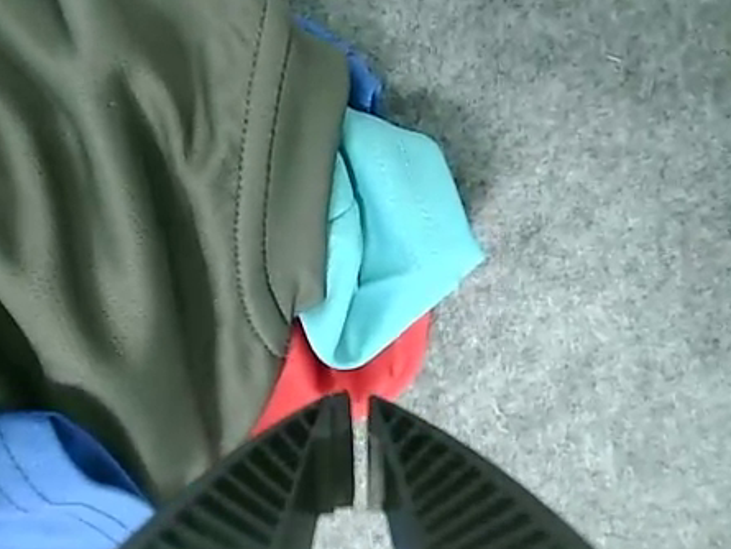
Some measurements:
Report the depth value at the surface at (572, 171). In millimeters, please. Approximately 216 mm.
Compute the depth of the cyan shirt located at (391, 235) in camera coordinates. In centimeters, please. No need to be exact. I'd estimate 20 cm.
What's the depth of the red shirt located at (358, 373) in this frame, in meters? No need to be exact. Somewhere near 0.22 m.
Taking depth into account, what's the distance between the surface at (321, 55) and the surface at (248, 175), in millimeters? Close to 35 mm.
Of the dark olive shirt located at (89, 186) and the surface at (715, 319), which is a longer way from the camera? The surface at (715, 319).
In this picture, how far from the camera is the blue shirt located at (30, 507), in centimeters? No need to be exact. About 16 cm.
